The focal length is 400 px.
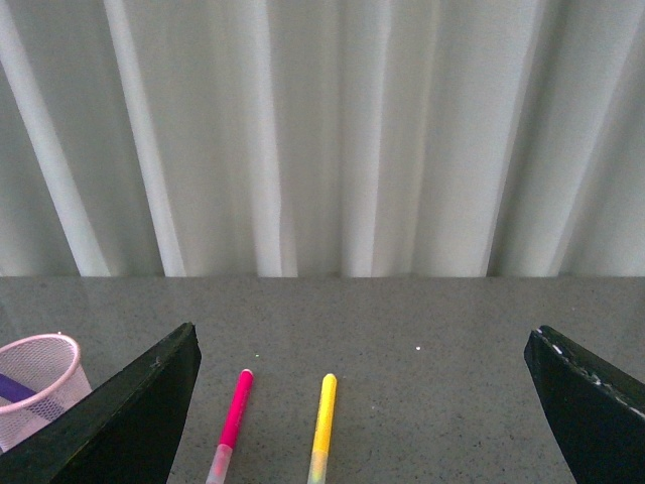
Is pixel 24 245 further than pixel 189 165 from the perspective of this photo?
Yes

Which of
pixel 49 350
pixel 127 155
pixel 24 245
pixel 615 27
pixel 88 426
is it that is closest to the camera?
pixel 88 426

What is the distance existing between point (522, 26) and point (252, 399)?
515mm

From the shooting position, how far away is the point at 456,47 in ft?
1.619

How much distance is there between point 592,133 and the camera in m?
0.504

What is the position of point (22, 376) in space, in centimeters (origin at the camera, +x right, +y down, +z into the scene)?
(-27.6, 11.9, 36.5)

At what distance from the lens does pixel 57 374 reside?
1.251ft

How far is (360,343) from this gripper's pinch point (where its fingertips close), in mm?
424

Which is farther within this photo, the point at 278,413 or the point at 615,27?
the point at 615,27

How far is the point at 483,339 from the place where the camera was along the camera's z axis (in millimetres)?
514

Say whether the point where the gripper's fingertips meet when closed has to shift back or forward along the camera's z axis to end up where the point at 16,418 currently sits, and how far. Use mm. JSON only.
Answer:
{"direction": "forward", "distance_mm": 209}

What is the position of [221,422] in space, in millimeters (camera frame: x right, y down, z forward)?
(-104, 179, 407)

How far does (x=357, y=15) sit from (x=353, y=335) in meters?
0.394

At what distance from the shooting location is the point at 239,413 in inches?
16.01

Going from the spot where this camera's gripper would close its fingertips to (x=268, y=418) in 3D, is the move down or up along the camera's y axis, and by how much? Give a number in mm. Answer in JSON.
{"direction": "down", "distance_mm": 154}

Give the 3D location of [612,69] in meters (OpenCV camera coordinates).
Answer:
(0.339, -0.208, 0.465)

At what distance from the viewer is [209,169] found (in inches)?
23.26

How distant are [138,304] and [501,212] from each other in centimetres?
56.1

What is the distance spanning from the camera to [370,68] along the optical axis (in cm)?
49.2

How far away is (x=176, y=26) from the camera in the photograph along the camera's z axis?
0.479 metres

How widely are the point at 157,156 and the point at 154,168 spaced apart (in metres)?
0.019

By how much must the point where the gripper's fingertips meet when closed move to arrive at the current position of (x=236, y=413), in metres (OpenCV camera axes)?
(-0.096, 0.147, 0.305)

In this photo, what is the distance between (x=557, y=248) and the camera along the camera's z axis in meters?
0.600

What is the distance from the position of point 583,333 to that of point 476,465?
0.889ft

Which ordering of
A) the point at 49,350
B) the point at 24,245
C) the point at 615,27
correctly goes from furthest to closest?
the point at 24,245 → the point at 615,27 → the point at 49,350

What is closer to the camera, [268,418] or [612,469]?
[612,469]

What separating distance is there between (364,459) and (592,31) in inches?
21.07
